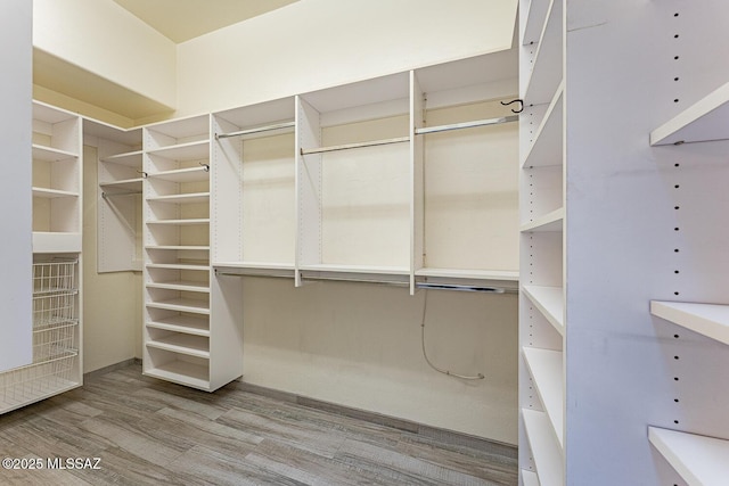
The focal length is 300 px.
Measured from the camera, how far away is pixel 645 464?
0.60m

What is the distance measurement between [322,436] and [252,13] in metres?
3.30

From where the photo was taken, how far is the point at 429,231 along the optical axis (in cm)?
200

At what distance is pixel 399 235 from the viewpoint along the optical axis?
6.75 ft

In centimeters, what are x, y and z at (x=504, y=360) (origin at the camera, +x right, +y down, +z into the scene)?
(85, 72, 185)

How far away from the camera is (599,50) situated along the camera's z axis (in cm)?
64

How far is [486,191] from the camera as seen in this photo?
187cm

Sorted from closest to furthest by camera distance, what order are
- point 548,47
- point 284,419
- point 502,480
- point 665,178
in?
point 665,178, point 548,47, point 502,480, point 284,419

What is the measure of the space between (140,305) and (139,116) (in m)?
1.97

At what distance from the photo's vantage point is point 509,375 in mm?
1839

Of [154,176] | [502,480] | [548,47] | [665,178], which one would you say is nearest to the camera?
[665,178]

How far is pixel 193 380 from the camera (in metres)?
2.37

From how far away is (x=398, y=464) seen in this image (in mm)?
1765

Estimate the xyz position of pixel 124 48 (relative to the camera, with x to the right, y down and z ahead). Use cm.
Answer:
(-200, -162, 252)

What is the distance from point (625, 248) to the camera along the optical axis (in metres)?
0.61

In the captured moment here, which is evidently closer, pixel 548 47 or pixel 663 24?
pixel 663 24

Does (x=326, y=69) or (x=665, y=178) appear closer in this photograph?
(x=665, y=178)

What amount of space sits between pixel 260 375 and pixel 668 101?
2823mm

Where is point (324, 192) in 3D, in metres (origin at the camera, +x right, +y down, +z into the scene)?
(-0.30, -0.38, 2.26)

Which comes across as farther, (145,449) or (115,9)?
(115,9)

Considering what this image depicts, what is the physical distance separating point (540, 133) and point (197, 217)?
9.29 feet

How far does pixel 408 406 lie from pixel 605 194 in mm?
1913

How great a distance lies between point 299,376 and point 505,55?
2.54m
